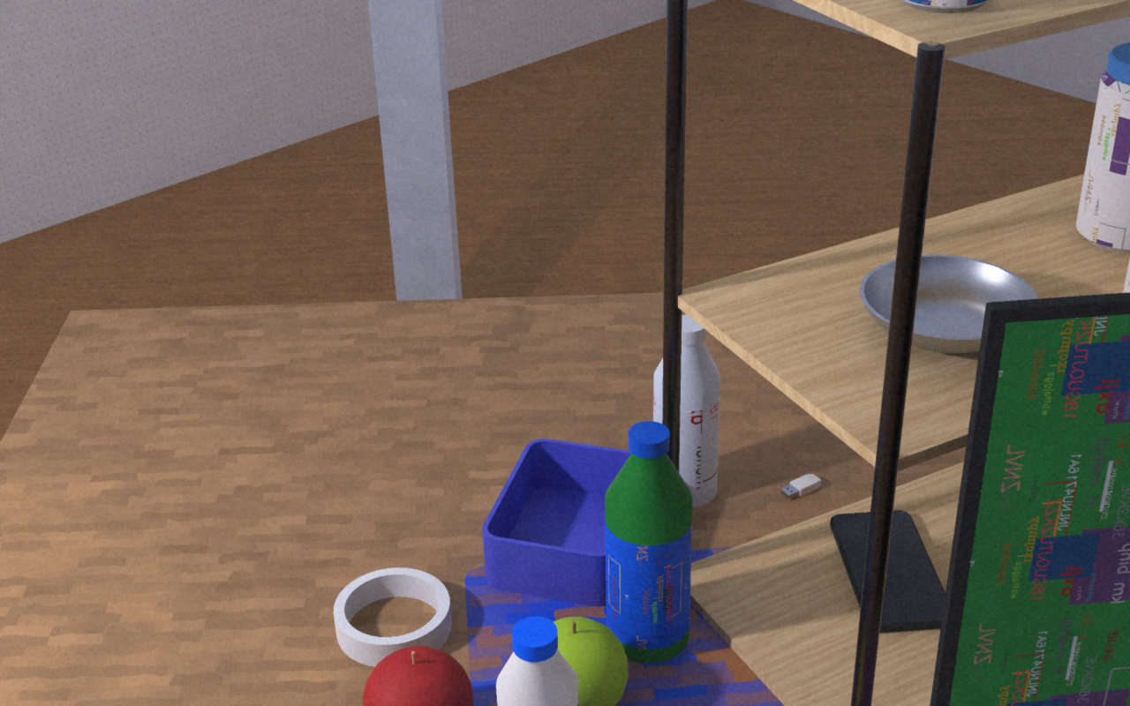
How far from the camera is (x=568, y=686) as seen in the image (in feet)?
3.240

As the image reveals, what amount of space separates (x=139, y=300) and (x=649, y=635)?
2058 mm

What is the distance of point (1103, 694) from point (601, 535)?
486 millimetres

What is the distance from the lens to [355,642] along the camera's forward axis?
116.4 cm

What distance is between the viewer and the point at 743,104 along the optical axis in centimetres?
376.1

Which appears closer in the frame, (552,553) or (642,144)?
(552,553)

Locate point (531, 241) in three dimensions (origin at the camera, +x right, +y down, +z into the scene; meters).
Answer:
(-0.070, -0.236, 3.143)

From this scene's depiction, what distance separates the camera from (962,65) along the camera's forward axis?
395.3 centimetres

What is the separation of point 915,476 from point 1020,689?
0.465m

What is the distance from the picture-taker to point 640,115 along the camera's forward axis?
3.719 m

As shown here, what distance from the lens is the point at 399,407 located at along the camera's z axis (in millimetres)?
1487

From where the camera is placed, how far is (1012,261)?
1.134 metres

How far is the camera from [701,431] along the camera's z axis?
1.293 meters

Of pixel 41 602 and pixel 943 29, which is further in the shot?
pixel 41 602

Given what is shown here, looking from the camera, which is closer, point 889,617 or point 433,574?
point 889,617

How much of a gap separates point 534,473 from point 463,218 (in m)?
1.948

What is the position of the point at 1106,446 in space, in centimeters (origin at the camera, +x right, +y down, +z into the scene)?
(29.8, 5.2, 82.0)
